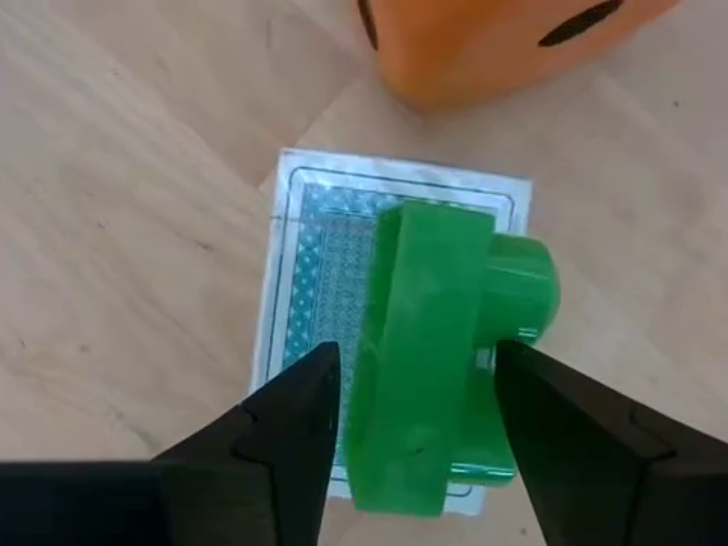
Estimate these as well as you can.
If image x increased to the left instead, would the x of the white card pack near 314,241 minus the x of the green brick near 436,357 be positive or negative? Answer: positive
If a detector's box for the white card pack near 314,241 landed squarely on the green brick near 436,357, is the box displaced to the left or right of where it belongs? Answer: right
